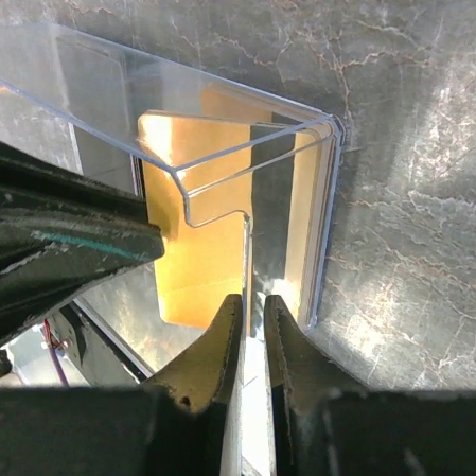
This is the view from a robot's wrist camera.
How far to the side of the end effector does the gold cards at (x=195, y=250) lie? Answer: Left by 2.1 cm
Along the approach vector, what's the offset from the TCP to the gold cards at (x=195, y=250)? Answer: Around 2.1 cm
